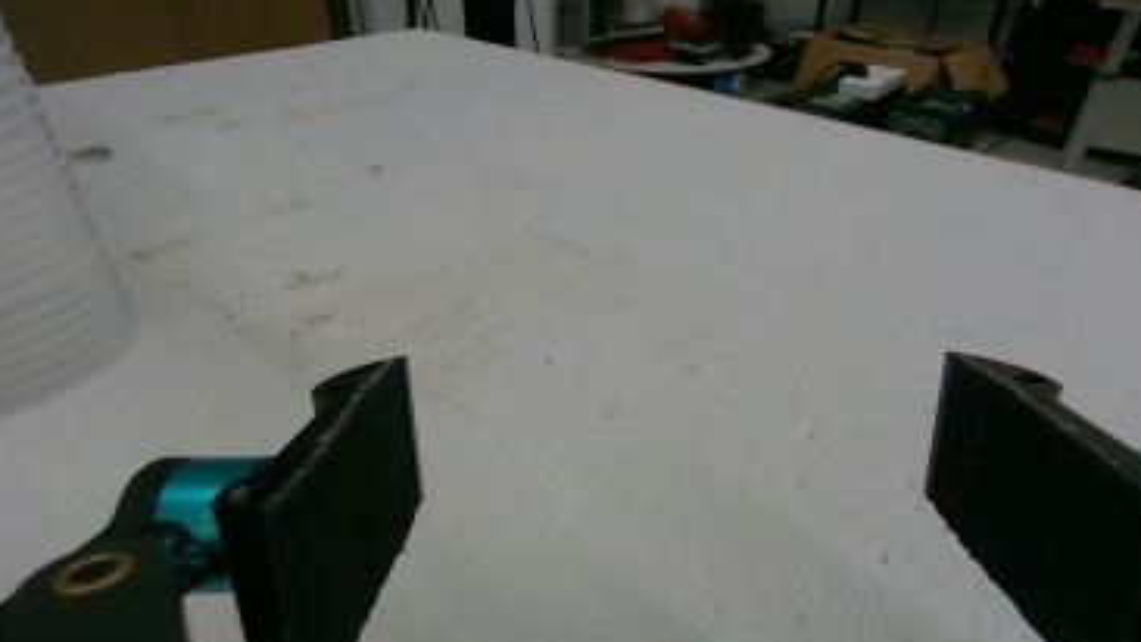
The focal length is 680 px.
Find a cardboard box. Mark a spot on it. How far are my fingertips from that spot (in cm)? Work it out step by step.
Where the fingertips would meet: pixel (655, 403), depth ≈ 11.2 cm
Cardboard box: pixel (952, 60), depth ≈ 209.1 cm
Ahead = object depth - fingertip depth = 209.1 - 11.2 = 197.9 cm
Right of the fingertips ≈ 108.1 cm
Down from the fingertips ≈ -94.8 cm
Straight-line distance = √(ahead² + right² + down²) = √(197.9² + 108.1² + (-94.8)²) = 244.6 cm
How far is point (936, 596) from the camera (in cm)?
14.8
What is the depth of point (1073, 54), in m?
2.02
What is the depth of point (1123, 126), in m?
1.40
